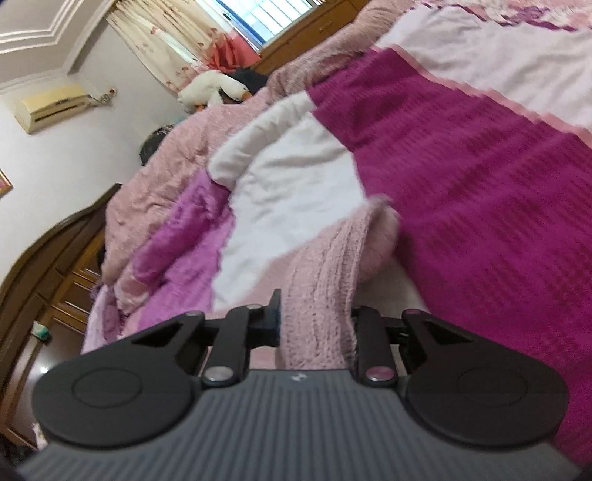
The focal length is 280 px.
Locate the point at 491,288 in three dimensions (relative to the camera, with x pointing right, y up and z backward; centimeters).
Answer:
(11.5, -3.6, -13.4)

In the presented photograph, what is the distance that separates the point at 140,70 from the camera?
2.089 m

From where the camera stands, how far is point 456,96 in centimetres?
25.9

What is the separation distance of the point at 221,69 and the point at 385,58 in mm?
2091

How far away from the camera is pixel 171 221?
67.1 centimetres

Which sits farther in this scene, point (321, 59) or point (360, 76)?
point (321, 59)

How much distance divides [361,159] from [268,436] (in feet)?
1.206

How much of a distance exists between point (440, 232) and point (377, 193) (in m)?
0.103

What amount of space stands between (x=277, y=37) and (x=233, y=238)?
2.203 metres

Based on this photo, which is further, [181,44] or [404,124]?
[181,44]

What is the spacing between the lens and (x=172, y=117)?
2407 mm

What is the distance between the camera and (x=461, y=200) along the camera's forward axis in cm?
18.8

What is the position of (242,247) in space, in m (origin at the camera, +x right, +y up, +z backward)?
(-0.093, -0.030, -0.435)

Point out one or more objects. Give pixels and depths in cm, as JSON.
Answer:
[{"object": "white stuffed bird", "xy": [211, 89], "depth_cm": 197.1}]

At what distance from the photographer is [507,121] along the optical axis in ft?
0.591

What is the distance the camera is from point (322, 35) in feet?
5.773

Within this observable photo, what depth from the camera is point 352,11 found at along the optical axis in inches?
63.52

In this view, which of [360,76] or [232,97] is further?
[232,97]
